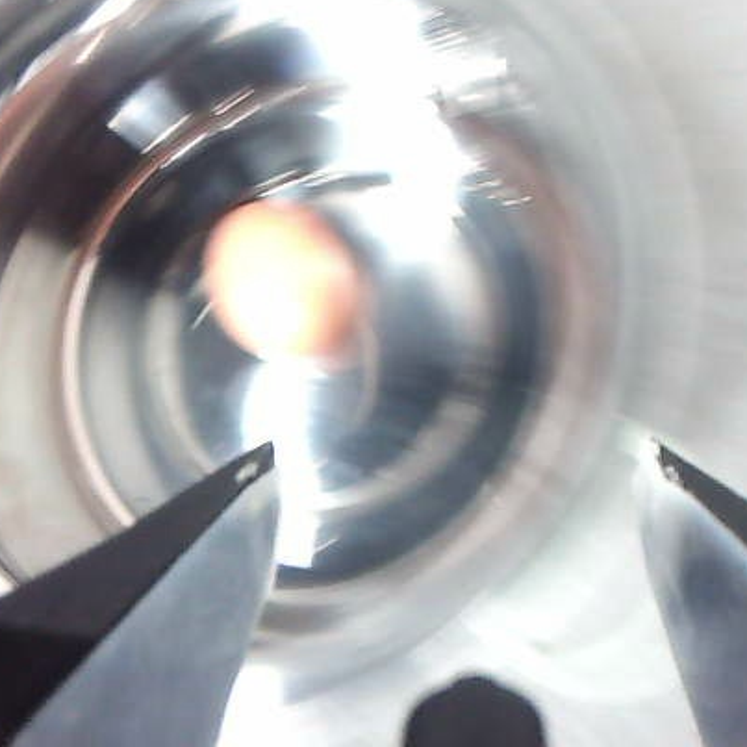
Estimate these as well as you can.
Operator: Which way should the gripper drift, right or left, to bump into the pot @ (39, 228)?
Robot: left
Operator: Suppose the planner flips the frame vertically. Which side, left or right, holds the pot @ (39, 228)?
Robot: left
